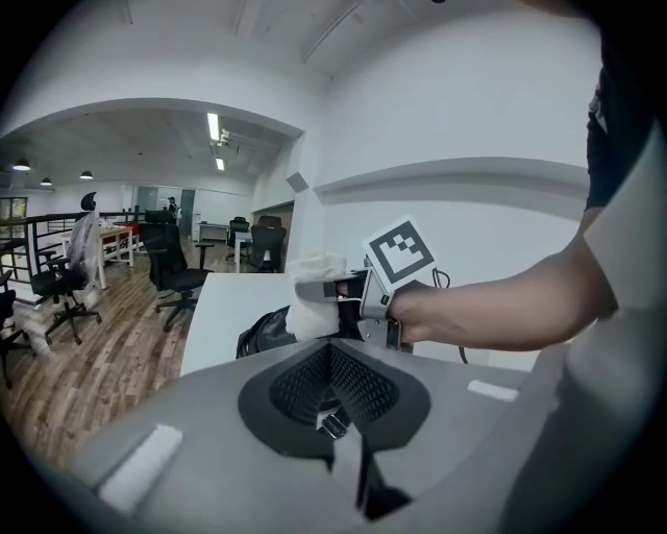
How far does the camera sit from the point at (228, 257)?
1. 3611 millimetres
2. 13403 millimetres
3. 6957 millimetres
1. 3611 millimetres
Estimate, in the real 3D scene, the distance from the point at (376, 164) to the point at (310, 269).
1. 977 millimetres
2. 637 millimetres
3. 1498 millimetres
1. 977 millimetres
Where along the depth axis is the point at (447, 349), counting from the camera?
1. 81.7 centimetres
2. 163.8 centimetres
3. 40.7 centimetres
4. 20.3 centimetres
3. 40.7 centimetres
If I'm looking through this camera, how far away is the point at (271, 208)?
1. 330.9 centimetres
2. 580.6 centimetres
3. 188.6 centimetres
1. 330.9 centimetres
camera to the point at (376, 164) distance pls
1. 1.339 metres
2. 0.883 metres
2. 0.883 metres
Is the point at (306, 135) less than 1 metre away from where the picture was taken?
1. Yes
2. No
2. No
